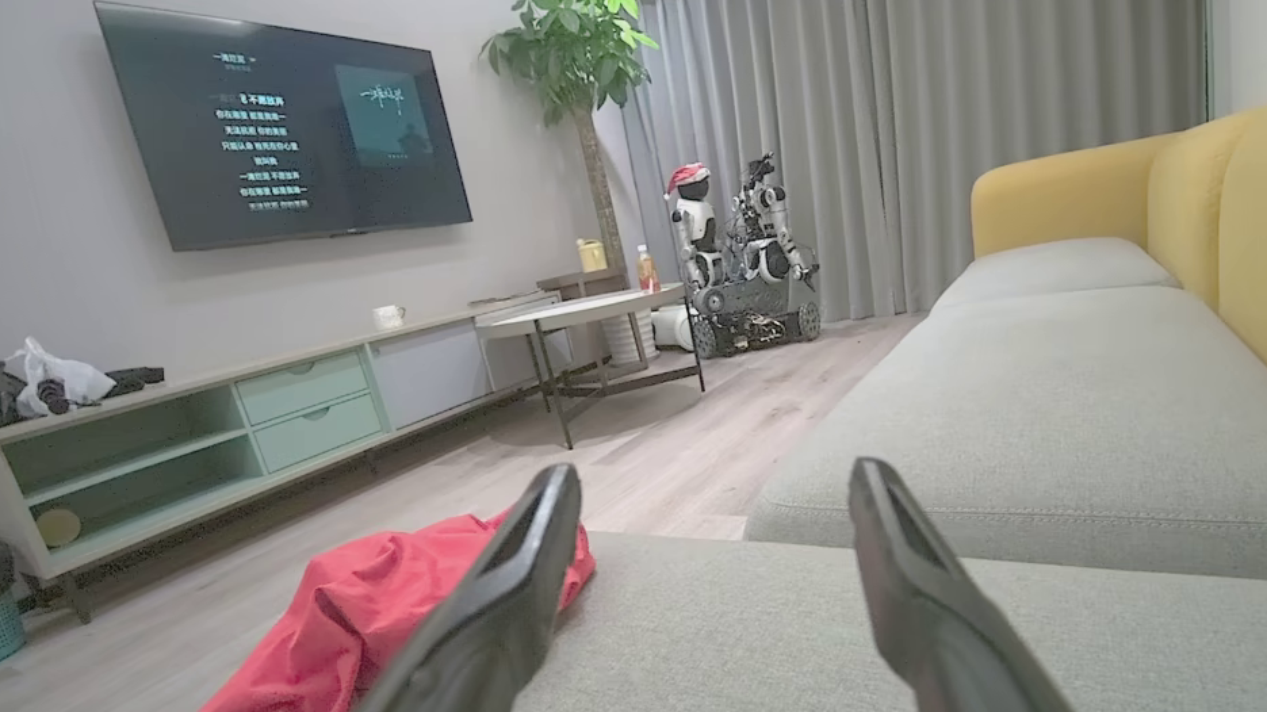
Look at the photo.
camera-relative depth of the yellow cushion near <1189, 168> versus the plant near <570, 49>: farther or closer? closer
With the plant near <570, 49> as the reference, is the television near <287, 121> to its left or right in the image? left
Should the yellow cushion near <1189, 168> go down or up in the frame in order to reach the plant near <570, 49>? up
Given the location of the yellow cushion near <1189, 168>, what camera-frame translation (left/right, up/down, forward/back) would bring the television near <287, 121> to it? Give it in m. Count right and down and forward as positive. (+2.546, +0.496, -0.825)
